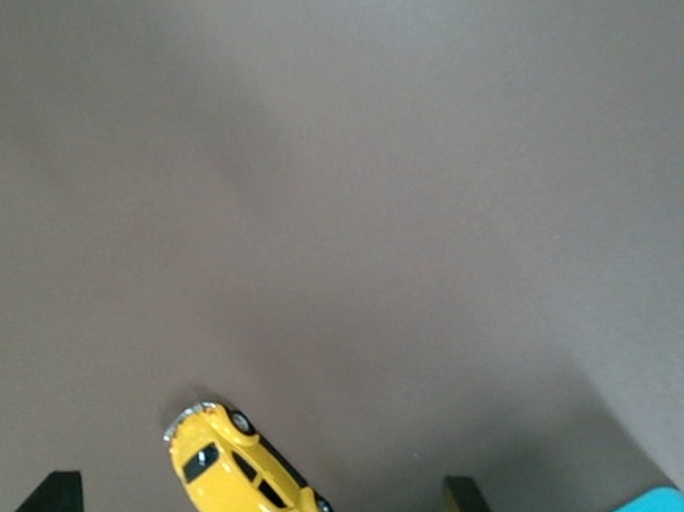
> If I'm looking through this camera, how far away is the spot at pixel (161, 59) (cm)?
31.3 centimeters
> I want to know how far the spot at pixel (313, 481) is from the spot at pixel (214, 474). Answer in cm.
6.2 centimeters
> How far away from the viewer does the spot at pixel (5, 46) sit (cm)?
31.9 centimeters
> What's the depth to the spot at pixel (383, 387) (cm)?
33.3 centimeters
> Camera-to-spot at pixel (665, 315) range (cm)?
31.2 centimeters
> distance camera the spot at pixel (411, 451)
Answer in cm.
33.8 centimeters
